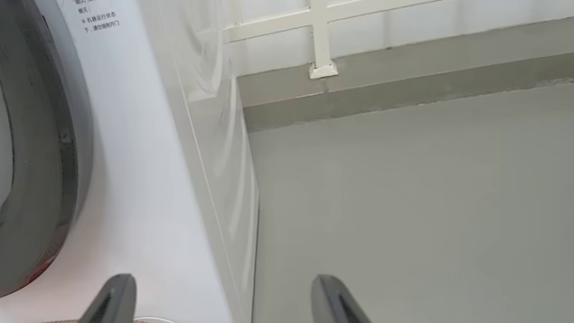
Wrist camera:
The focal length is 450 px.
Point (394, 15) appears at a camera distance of 1363 mm.
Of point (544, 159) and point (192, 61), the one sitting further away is point (544, 159).
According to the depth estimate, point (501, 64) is 1155 mm from the camera.
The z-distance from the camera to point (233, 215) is 591 mm.
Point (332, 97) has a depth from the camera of 1168 mm.
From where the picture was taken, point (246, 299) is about 598 mm away.
